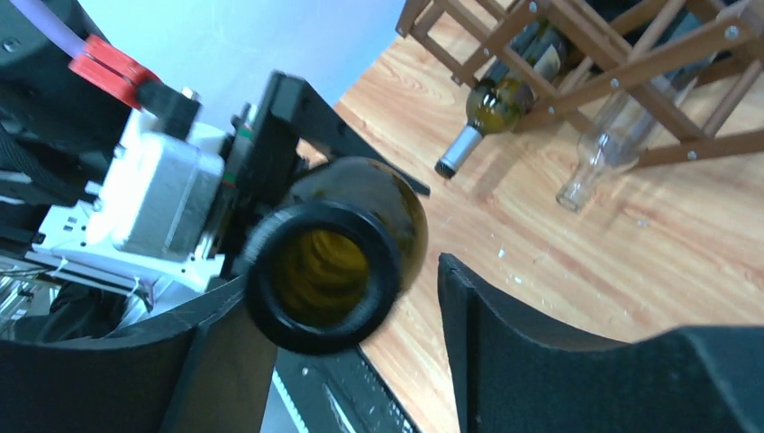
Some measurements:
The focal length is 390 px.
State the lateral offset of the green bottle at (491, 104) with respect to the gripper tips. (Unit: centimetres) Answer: right: 14.7
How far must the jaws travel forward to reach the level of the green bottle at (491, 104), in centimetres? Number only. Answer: 33.9
